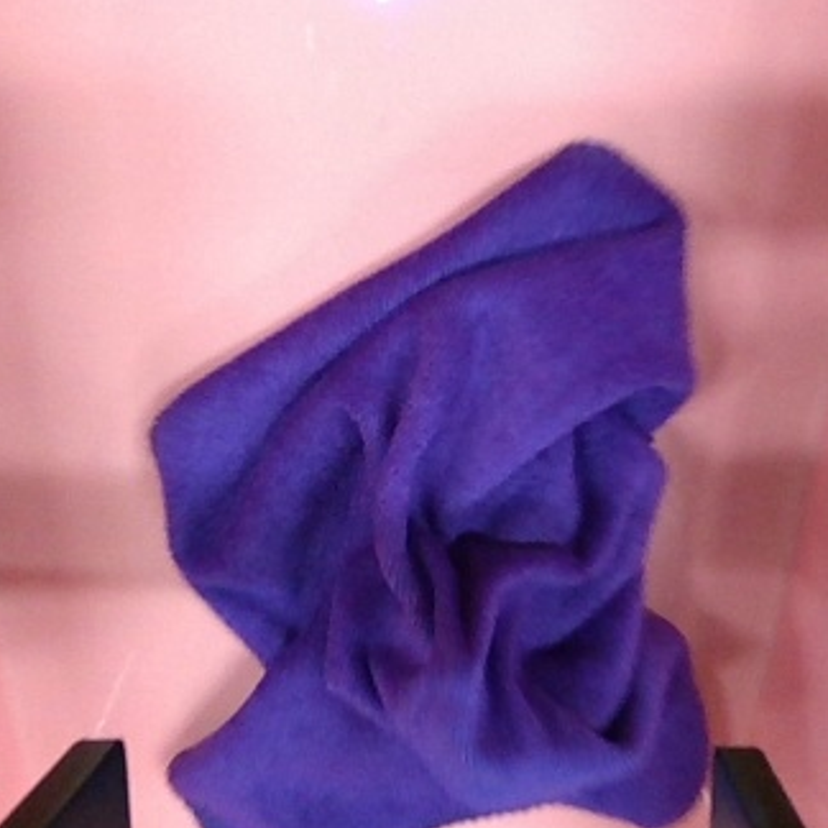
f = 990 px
Q: fingertip offset to the pink bin at <62, 83> in gripper frame? A rough figure will do.
Answer: 8 centimetres to the left, then 12 centimetres up, then 6 centimetres forward
How far must the end effector travel sideways and vertically to aim directly at the purple cloth at <415, 481>? A rough figure will do.
Answer: 1 centimetre to the left, then 4 centimetres up
What is the depth value of the purple cloth at <415, 481>? A rough figure will do.
Answer: About 22 centimetres
